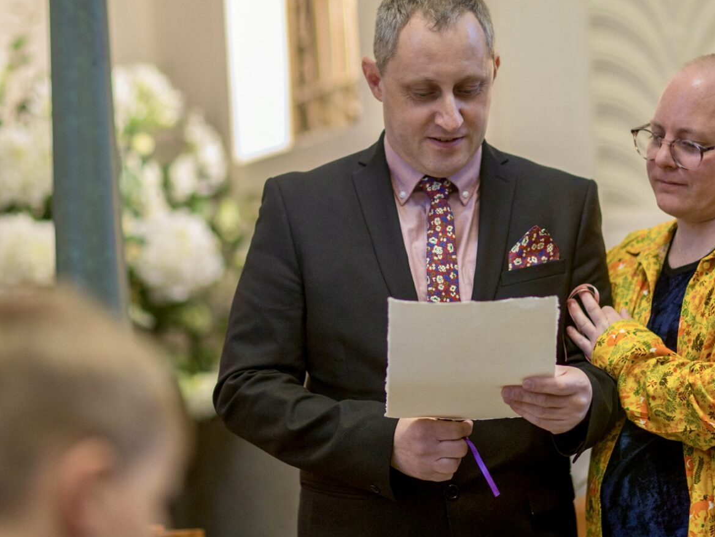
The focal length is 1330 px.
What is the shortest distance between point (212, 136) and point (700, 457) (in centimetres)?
355

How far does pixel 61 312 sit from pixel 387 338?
103cm

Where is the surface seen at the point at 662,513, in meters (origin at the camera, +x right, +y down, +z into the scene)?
(0.55, 0.44, 2.40)

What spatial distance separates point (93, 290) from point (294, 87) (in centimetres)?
369

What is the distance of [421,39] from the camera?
2.51 meters

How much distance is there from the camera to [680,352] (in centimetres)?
244

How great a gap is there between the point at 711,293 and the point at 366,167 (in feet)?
2.40

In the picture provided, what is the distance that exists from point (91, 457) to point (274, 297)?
4.57 ft

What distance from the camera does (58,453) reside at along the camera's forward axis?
117 cm

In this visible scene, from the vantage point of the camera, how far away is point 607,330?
96.4 inches

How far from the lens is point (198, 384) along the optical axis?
5.09m

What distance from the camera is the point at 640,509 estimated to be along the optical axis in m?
2.43

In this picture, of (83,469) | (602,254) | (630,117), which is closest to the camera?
(83,469)

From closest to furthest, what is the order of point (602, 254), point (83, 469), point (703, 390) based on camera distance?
point (83, 469)
point (703, 390)
point (602, 254)

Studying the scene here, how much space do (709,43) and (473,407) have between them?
2717 mm

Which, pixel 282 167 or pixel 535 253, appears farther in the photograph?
pixel 282 167

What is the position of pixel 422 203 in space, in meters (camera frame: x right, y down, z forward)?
(0.13, -0.13, 2.65)

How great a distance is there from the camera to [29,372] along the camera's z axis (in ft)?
3.86

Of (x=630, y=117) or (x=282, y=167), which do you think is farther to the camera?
(x=282, y=167)

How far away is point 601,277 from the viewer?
264cm

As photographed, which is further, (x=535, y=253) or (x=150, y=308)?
(x=150, y=308)

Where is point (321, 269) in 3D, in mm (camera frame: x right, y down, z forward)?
(-69, 2, 2573)

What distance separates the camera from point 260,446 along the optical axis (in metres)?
2.42
